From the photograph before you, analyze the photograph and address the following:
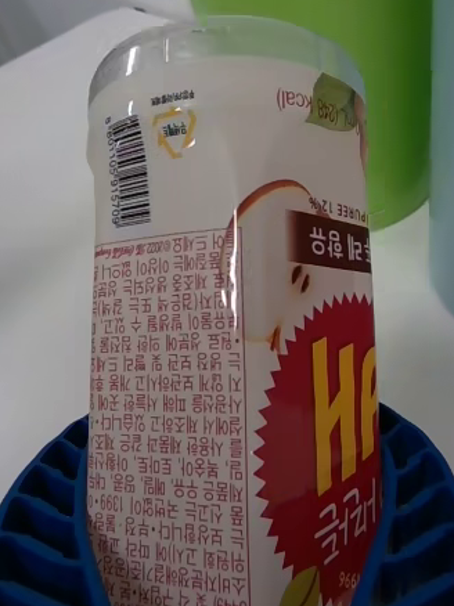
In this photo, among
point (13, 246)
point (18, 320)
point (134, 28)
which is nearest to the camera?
point (18, 320)

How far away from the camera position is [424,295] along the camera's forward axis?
1.083 ft

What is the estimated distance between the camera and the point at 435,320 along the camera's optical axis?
31.7 centimetres

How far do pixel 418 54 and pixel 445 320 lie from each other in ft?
0.490

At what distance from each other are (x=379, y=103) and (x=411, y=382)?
0.154 meters

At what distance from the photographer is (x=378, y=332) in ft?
1.053

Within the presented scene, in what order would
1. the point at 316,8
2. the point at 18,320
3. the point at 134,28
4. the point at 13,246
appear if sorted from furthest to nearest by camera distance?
the point at 134,28, the point at 13,246, the point at 18,320, the point at 316,8

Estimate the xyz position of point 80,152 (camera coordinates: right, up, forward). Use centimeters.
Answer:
(-14.5, 14.9, 52.7)

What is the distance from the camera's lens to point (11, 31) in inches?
50.81

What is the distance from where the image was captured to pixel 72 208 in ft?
1.545

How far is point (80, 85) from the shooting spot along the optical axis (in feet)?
2.062

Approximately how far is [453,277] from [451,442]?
0.283 feet

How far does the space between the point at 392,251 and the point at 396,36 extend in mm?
137

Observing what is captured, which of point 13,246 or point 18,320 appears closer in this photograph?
point 18,320

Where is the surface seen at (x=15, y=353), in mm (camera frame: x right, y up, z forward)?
(-145, -34, 376)

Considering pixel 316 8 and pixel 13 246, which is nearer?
pixel 316 8

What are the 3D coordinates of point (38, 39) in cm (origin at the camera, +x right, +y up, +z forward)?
(-43.0, 59.9, 117.8)

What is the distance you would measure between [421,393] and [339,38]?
18.9cm

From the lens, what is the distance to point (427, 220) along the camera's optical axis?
1.204ft

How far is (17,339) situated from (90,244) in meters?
0.095

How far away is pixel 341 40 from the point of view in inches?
10.39

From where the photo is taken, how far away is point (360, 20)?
0.844 ft

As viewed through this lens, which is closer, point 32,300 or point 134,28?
point 32,300
